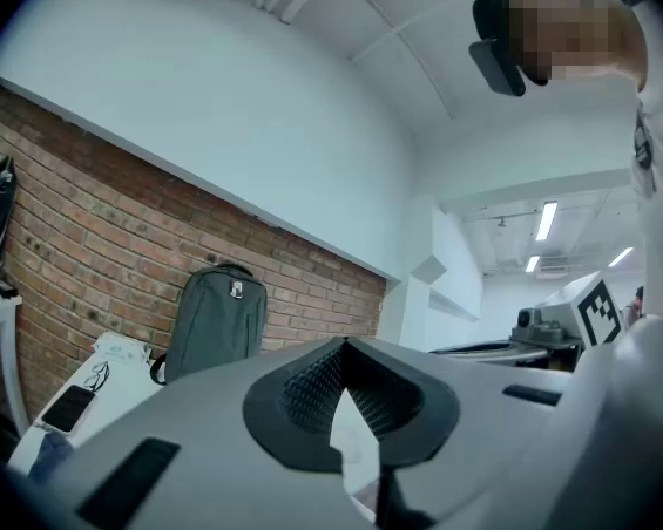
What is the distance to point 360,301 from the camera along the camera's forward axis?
3.813 feet

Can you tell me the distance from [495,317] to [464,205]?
5.165 m

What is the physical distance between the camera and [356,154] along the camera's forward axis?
3.188 ft

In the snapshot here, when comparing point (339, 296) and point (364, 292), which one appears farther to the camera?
point (364, 292)

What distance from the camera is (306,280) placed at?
2.980 feet

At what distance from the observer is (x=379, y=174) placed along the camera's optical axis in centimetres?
112.2

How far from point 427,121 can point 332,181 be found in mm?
1638

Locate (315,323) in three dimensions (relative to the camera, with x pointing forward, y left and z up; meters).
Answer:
(0.931, 0.089, -0.312)

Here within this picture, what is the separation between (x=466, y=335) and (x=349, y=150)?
5.208 meters

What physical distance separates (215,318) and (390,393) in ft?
1.952

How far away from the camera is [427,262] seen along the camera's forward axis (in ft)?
3.857

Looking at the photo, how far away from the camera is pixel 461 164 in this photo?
3.909 ft

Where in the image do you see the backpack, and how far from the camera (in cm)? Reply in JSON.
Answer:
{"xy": [214, 320], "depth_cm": 49.4}

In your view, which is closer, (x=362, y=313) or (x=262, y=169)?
(x=262, y=169)

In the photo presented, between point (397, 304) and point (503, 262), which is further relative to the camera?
point (503, 262)

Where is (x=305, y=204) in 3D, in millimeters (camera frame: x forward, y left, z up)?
(746, 115, 264)

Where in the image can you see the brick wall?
[73,228]

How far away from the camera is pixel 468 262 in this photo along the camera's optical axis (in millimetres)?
3054

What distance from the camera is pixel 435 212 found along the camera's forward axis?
4.084 feet
